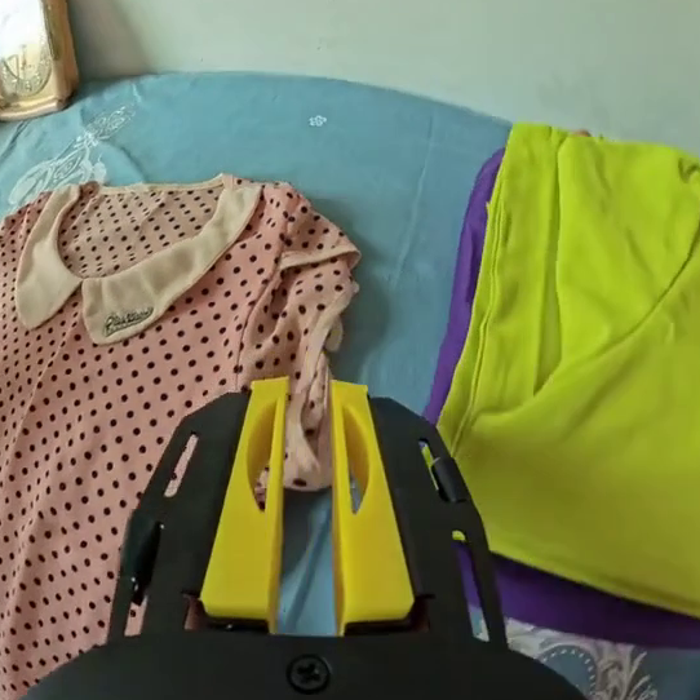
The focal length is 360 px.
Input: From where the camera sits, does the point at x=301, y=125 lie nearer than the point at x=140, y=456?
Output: Nope.
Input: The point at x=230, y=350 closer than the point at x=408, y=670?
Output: Nope.
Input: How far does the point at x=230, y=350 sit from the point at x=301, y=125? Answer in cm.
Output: 38.8 centimeters.
